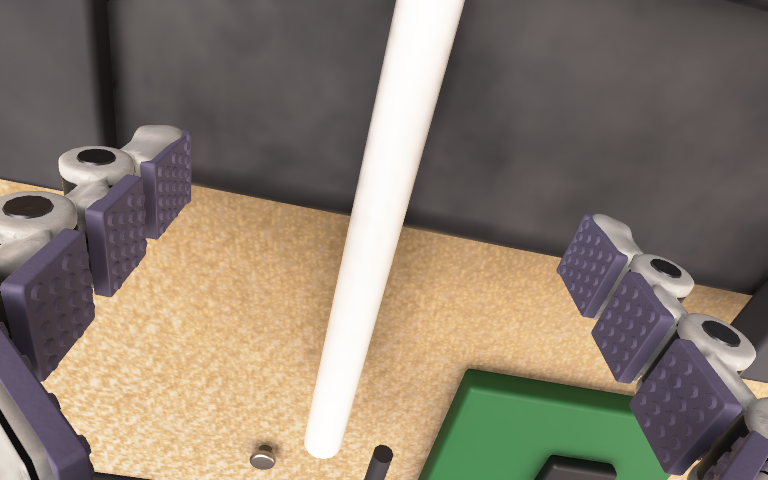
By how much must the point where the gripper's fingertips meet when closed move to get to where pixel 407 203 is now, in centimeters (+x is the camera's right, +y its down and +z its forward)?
(0.6, -0.2, 1.4)

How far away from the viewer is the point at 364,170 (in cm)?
15.6

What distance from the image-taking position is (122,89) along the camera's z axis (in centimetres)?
15.6

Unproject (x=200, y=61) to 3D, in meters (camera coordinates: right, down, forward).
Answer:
(-0.056, -0.055, 0.151)

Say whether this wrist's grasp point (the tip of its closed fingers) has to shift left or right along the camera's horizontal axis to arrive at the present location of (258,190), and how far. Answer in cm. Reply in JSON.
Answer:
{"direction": "left", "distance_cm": 4.6}

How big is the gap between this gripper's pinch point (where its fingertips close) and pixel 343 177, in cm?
2.9

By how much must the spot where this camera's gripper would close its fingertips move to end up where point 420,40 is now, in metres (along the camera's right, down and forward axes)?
(0.008, -0.042, -0.019)

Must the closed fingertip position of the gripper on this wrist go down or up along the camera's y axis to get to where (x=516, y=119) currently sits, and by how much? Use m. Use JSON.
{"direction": "up", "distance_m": 0.028}

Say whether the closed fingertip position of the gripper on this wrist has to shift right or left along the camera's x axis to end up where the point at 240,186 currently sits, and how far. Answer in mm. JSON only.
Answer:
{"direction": "left", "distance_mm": 53}

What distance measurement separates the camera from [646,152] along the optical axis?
165mm

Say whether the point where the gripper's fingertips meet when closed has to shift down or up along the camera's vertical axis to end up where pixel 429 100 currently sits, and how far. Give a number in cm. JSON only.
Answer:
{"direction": "up", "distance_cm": 2.9}

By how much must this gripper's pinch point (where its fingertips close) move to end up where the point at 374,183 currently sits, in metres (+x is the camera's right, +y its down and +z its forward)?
(-0.004, -0.007, 0.005)

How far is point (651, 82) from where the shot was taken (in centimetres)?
15.3

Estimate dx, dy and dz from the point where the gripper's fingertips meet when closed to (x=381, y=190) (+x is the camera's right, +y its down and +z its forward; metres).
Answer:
(-0.002, -0.005, 0.005)

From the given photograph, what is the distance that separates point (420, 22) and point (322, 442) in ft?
0.589

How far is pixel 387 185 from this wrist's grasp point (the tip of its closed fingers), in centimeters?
0.8

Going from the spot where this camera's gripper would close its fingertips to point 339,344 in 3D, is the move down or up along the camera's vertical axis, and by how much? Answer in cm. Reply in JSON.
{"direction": "down", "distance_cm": 5.1}

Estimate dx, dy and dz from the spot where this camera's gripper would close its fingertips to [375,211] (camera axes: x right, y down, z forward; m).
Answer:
(-0.004, 0.001, 0.009)
